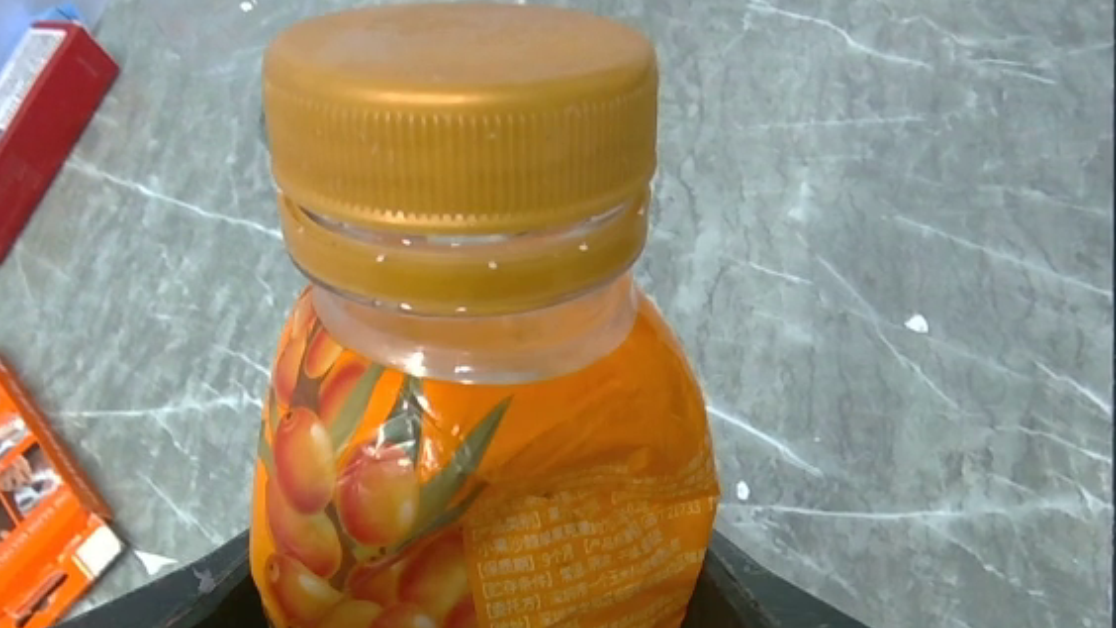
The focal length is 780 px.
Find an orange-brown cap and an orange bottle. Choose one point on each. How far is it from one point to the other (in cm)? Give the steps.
Orange-brown cap: at (454, 119), depth ~ 6.3 cm
Orange bottle: at (487, 492), depth ~ 8.2 cm
Gap across the image ~ 3.2 cm
Depth gap = 8.2 - 6.3 = 1.9 cm
Straight-line distance = sqrt(gap across the image**2 + depth gap**2) = sqrt(3.2**2 + 1.9**2) = 3.7 cm
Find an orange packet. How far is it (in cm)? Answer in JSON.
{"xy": [4, 535], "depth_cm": 39.9}
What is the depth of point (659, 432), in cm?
9.4
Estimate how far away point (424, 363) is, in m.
0.078
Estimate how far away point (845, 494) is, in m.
0.315
